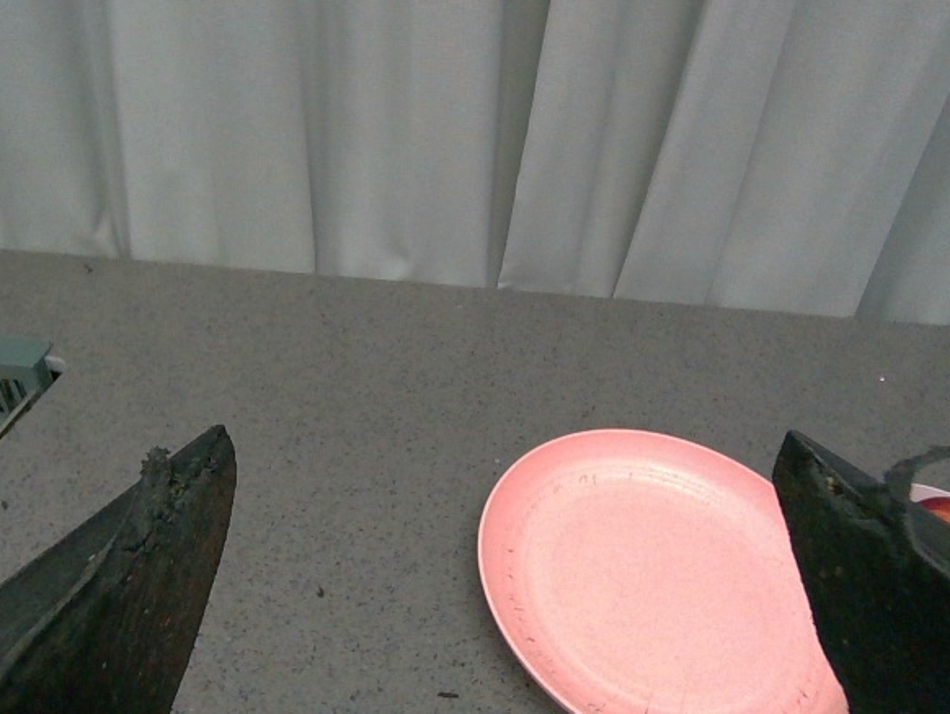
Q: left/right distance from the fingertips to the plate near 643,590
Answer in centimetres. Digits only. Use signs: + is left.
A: -11.7
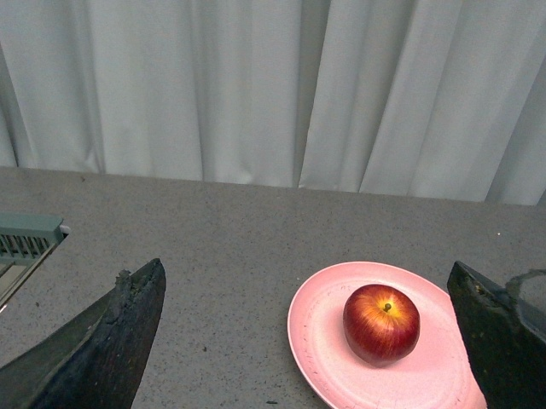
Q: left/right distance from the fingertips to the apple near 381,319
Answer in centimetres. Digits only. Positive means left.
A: -10.2
